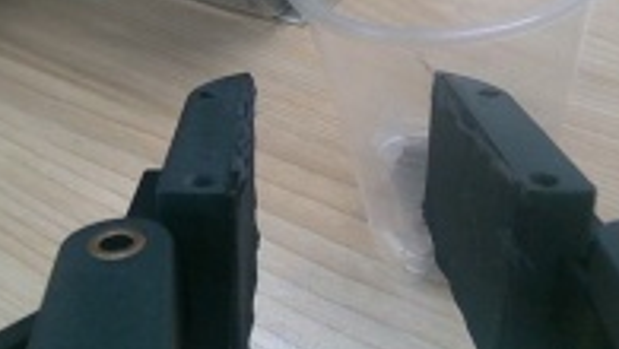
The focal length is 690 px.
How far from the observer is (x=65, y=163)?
0.835ft

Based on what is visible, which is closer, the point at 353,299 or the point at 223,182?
the point at 223,182

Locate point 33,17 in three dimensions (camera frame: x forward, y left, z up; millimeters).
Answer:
(330, 137, 78)

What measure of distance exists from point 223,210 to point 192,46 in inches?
9.02

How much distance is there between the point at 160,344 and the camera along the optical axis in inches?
2.33

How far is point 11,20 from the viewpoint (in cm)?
33.2

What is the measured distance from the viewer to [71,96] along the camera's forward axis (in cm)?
28.2

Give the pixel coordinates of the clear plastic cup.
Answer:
(455, 30)

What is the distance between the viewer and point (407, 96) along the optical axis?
14.3 cm

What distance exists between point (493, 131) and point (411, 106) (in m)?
0.060

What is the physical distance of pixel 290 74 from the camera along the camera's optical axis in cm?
27.0

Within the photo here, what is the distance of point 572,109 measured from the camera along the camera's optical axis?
0.234 m

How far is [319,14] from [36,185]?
0.510 feet

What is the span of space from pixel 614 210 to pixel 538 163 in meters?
0.142

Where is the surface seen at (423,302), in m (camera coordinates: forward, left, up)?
(0.196, -0.031, -0.035)

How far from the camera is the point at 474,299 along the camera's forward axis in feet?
0.298

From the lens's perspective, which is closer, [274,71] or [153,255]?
[153,255]

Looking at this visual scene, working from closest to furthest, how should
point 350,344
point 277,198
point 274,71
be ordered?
1. point 350,344
2. point 277,198
3. point 274,71
